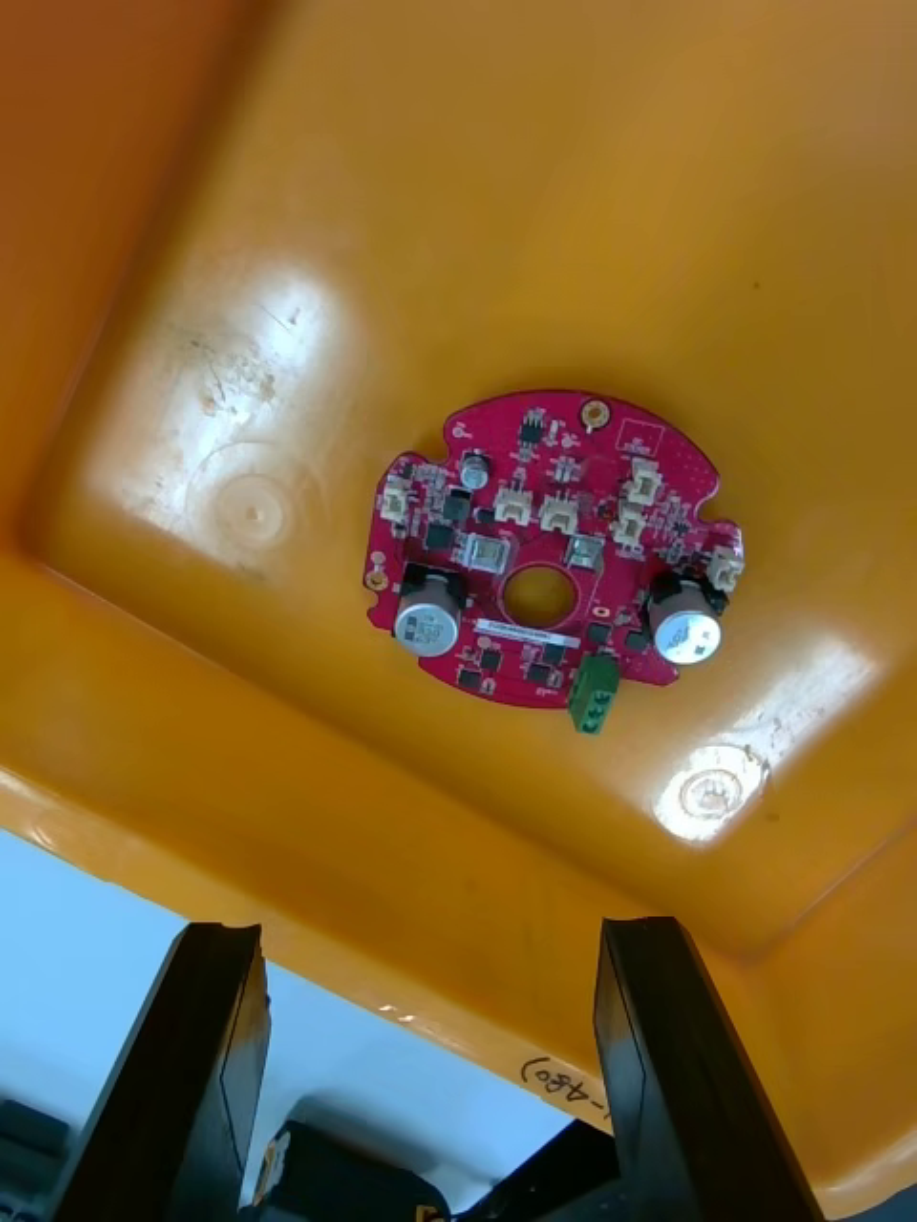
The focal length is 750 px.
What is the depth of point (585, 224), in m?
0.17
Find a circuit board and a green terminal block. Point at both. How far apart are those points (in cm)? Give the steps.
Circuit board: at (612, 499), depth ≈ 17.9 cm
Green terminal block: at (593, 690), depth ≈ 19.4 cm
Offset across the image ≈ 4.7 cm
Depth offset = 19.4 - 17.9 = 1.5 cm
Total distance = √(offset across the image² + depth offset²) = √(4.7² + 1.5²) = 4.9 cm
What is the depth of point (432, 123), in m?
0.16
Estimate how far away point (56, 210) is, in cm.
14.7
